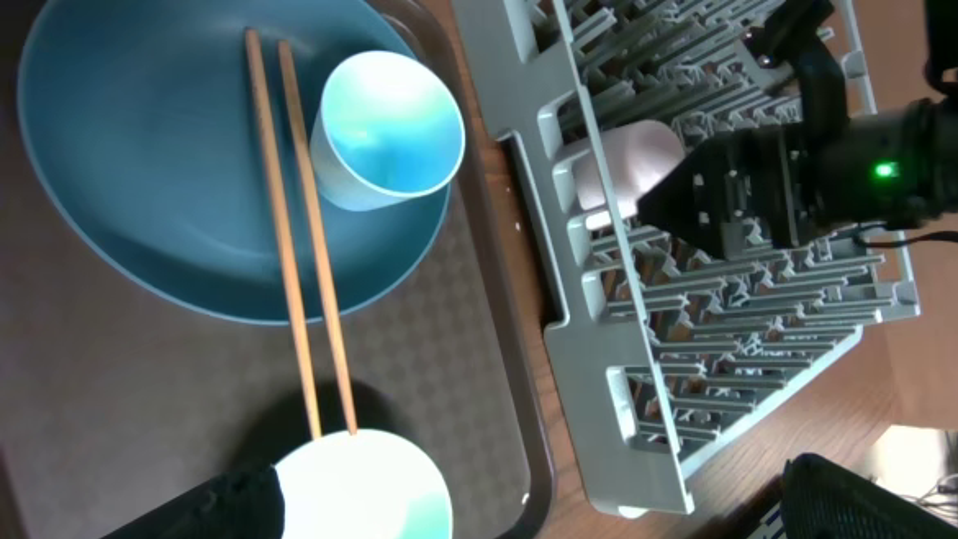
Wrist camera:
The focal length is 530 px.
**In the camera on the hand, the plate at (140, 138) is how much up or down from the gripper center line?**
Jog 0.025 metres up.

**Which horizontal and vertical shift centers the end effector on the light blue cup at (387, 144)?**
0.089 metres left and 0.010 metres up, roughly.

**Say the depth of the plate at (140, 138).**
The camera is 0.277 metres from the plate at (140, 138).

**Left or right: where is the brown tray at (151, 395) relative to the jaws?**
Left for the brown tray at (151, 395).

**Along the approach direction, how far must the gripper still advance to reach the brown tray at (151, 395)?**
0.151 metres more.

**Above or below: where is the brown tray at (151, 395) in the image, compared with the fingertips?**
In the image, the brown tray at (151, 395) is above the fingertips.

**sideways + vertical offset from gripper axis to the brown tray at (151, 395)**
The in-plane displacement from the gripper axis to the brown tray at (151, 395) amounts to 0.194 metres left and 0.094 metres down.

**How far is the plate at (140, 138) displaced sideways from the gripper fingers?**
About 0.204 metres left, I think.

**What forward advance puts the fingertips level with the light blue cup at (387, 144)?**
The light blue cup at (387, 144) is 0.273 metres ahead.

